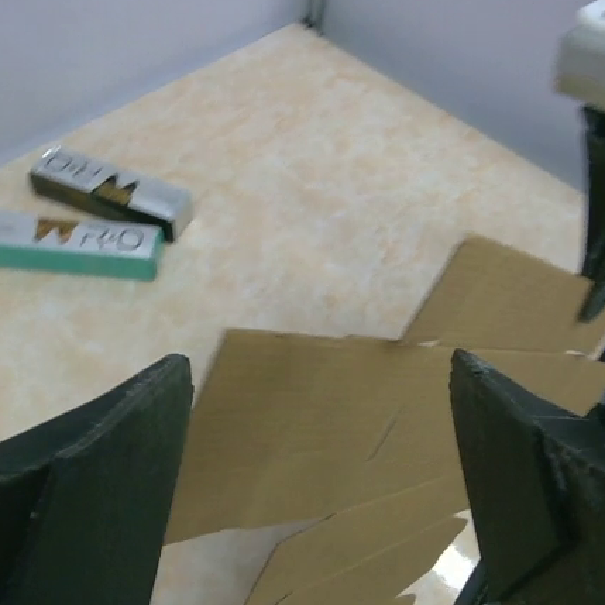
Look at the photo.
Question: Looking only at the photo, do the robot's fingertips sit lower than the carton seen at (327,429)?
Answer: No.

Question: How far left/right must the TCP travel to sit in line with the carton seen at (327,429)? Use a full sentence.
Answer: Relative to the jaws, the side-to-side position of the carton is 0.4 cm right.

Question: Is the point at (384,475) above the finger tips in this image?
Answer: No.

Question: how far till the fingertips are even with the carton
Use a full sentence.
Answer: Projected onto the approach axis, the distance from the fingertips to the carton comes to 1.4 cm.

